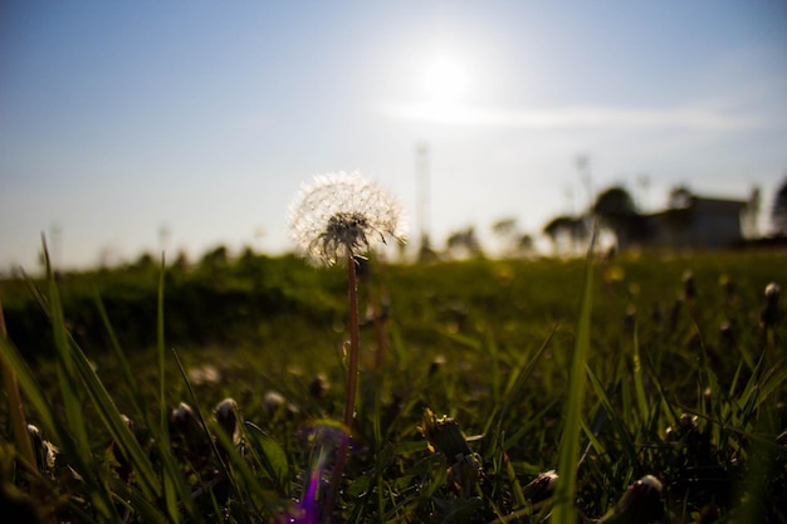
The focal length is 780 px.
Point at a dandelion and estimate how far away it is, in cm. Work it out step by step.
Pixel: (336, 240)
Edges: (328, 514), (343, 172)
Apparent size = √((343 − 328)² + (514 − 172)²) = 342 px
Physical size ≈ 13.4 cm
Distance from the camera = focal length × physical size / apparent size = 780 × 13.4 / 342 = 30.6 cm
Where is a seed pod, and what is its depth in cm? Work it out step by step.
Pixel: (189, 429)
Edges: (177, 406), (201, 453)
Apparent size = √((201 − 177)² + (453 − 406)²) = 53 px
Physical size ≈ 2.3 cm
Distance from the camera = focal length × physical size / apparent size = 780 × 2.3 / 53 = 33.8 cm
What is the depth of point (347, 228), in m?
0.297
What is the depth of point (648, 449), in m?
0.312
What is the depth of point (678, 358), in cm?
46.4
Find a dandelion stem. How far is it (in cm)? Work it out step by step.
Pixel: (351, 388)
Edges: (328, 519), (351, 255)
Apparent size = √((351 − 328)² + (519 − 255)²) = 265 px
Physical size ≈ 9.0 cm
Distance from the camera = focal length × physical size / apparent size = 780 × 9.0 / 265 = 26.5 cm
